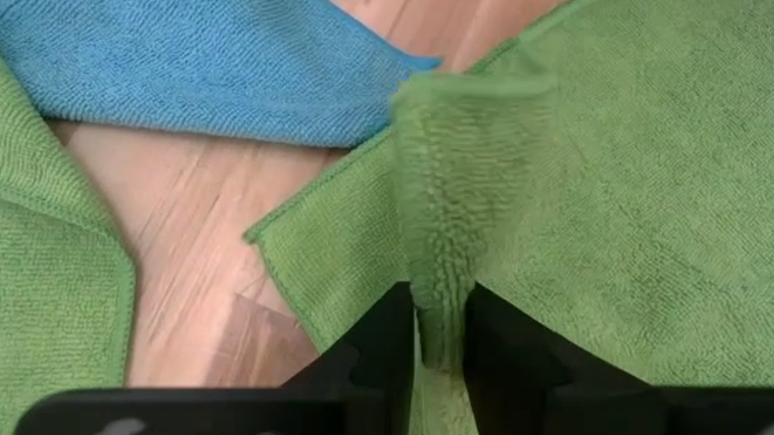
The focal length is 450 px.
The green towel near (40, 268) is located 153 mm from the end effector's fingertips.
